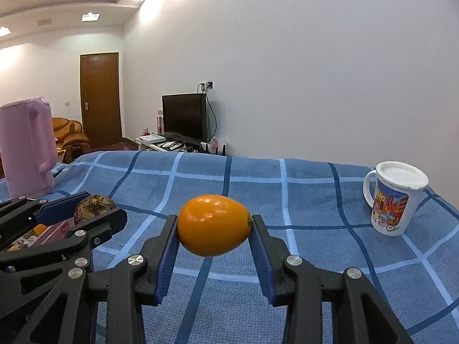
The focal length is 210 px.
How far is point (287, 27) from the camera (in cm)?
111.2
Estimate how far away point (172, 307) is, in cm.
16.4
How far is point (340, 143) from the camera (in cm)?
106.7
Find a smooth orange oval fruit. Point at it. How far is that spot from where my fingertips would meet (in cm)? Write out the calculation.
Where the fingertips would meet: pixel (214, 224), depth ~ 12.9 cm
Smooth orange oval fruit: pixel (213, 224), depth ~ 9.9 cm
Forward = object depth - fingertip depth = 9.9 - 12.9 = -3.0 cm
Right of the fingertips ~ -0.1 cm
Down from the fingertips ~ -0.8 cm
Total distance = sqrt(forward**2 + right**2 + down**2) = sqrt((-3.0)**2 + (-0.1)**2 + (-0.8)**2) = 3.1 cm
